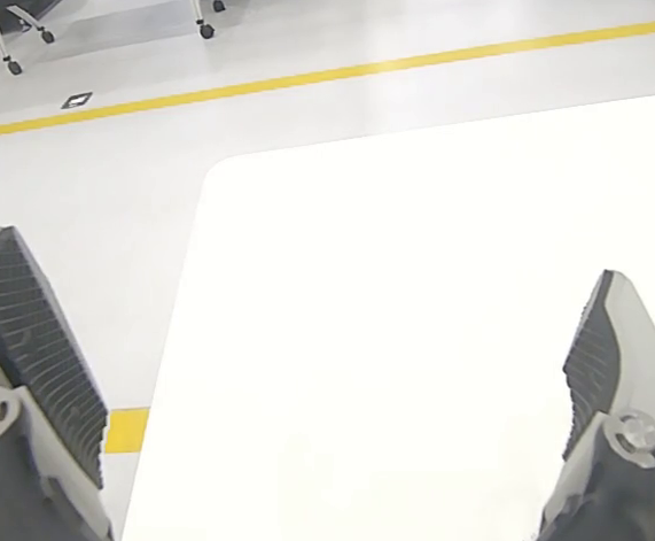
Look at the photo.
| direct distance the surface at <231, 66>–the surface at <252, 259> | 6.3 feet |
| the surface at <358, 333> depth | 1.1 feet |
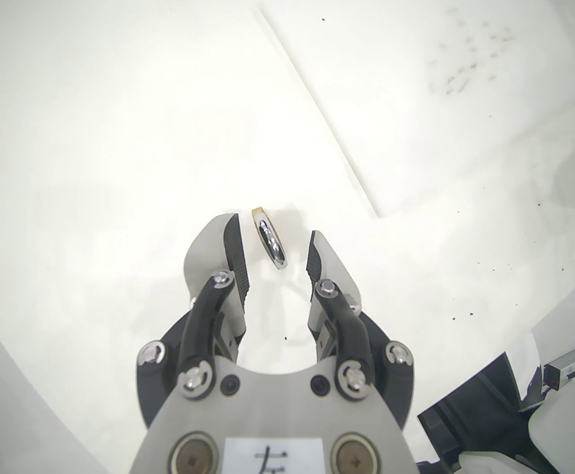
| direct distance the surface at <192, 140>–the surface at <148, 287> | 0.4 feet |
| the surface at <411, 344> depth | 0.6 feet |
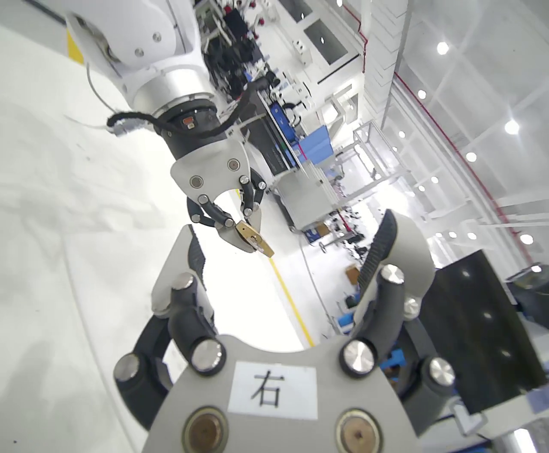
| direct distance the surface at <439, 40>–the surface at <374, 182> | 10.3 feet |
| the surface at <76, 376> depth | 0.5 feet |
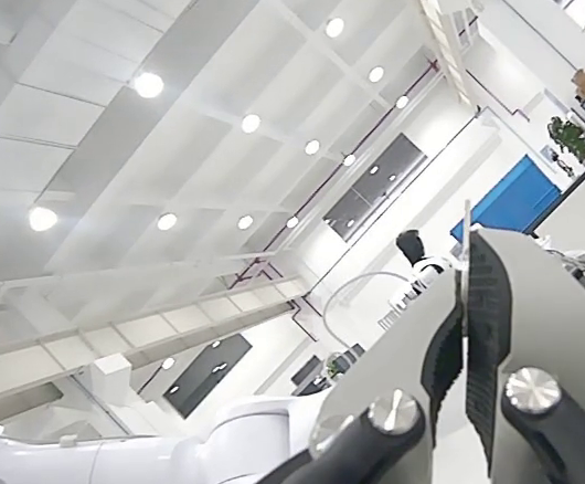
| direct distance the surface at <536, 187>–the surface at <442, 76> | 17.2 feet |
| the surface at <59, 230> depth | 17.5 feet |
